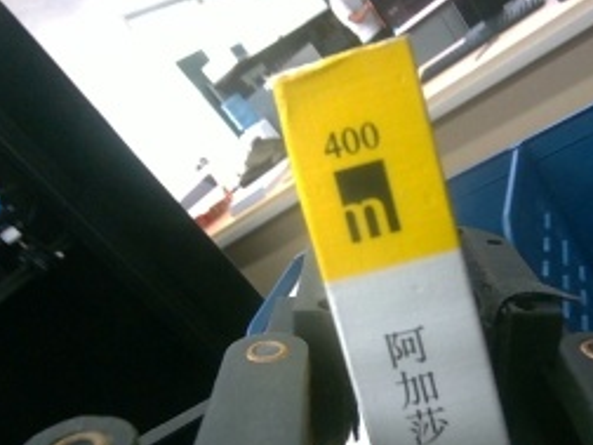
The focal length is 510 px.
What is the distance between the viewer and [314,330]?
7.7 centimetres

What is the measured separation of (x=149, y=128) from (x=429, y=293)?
4.223 metres

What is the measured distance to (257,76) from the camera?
15.508ft

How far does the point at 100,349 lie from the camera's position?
151.5cm

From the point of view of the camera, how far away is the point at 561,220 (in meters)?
0.252

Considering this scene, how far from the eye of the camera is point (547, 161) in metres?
0.244

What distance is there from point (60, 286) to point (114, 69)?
2.917 metres

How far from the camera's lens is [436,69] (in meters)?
1.558

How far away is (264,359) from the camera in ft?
0.232

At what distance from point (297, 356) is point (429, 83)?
1.582 metres

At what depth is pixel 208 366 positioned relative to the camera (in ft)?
5.577

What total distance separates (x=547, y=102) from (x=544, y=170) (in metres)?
1.193

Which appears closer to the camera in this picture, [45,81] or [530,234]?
[530,234]

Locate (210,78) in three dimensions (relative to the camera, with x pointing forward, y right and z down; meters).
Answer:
(4.648, -0.738, -1.264)

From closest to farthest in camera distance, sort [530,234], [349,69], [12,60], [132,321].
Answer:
[349,69] → [530,234] → [12,60] → [132,321]

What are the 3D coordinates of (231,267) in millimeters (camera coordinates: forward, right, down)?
(1607, -193, 138)

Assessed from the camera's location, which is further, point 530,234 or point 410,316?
point 530,234

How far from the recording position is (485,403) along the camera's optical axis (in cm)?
6.4

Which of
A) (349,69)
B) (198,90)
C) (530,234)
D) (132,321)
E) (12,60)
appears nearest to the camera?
(349,69)

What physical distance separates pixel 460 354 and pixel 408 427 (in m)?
0.012

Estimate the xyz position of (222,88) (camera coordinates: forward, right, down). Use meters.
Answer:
(4.691, -0.642, -1.195)

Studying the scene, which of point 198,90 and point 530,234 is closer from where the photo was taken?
point 530,234

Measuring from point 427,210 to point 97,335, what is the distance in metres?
1.606
